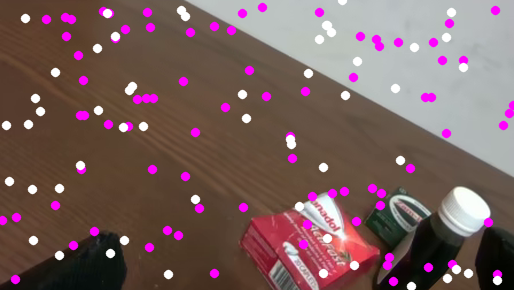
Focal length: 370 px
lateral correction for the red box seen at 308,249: right
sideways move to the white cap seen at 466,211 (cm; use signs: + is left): -12.1
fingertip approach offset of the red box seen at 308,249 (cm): 12.9
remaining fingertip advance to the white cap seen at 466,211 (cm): 13.2
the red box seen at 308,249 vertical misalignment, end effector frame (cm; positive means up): -13.2
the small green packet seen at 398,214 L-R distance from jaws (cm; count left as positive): -10.4
